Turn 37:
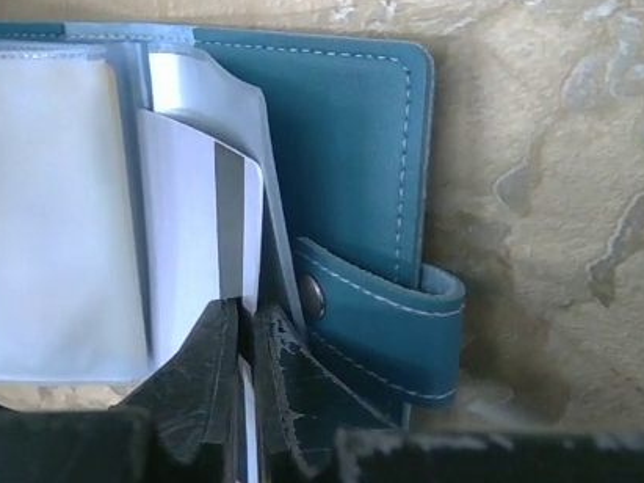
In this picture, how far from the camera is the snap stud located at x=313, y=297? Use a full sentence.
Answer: The range from the camera to the snap stud located at x=313, y=297 is 5.4 in.
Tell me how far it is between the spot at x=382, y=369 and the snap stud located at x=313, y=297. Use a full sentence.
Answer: The distance separating the spot at x=382, y=369 and the snap stud located at x=313, y=297 is roughly 0.8 in.
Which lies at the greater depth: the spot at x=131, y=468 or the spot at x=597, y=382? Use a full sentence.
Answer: From the camera's viewpoint, the farther of the spot at x=131, y=468 and the spot at x=597, y=382 is the spot at x=597, y=382.
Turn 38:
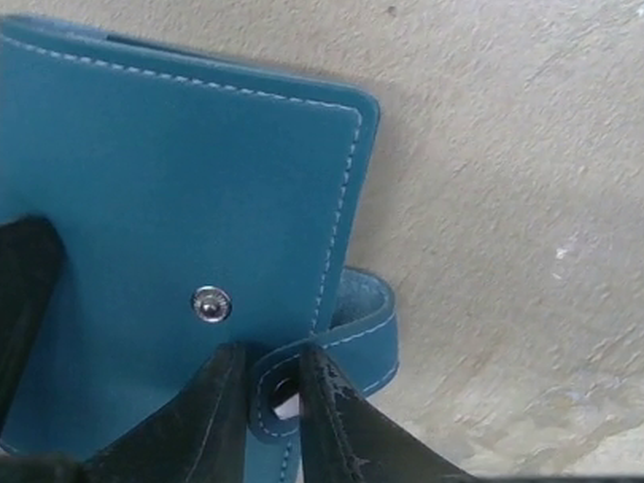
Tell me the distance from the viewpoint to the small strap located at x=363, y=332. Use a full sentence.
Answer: From the viewpoint of this photo, the small strap located at x=363, y=332 is 6.0 in away.
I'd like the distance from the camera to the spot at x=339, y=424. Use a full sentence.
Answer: The spot at x=339, y=424 is at a depth of 3.8 in.
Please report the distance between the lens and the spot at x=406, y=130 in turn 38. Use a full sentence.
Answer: The distance from the camera to the spot at x=406, y=130 in turn 38 is 5.8 in.
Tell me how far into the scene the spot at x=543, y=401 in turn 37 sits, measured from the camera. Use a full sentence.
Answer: Measured from the camera, the spot at x=543, y=401 in turn 37 is 5.4 in away.
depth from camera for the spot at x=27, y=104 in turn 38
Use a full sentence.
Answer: The camera is separated from the spot at x=27, y=104 in turn 38 by 5.3 in.
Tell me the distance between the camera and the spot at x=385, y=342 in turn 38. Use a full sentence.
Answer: The distance from the camera to the spot at x=385, y=342 in turn 38 is 6.2 in.
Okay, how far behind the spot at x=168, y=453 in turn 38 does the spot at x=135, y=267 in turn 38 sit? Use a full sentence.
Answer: Taking the spot at x=168, y=453 in turn 38 as the reference, the spot at x=135, y=267 in turn 38 is farther away by 2.5 in.
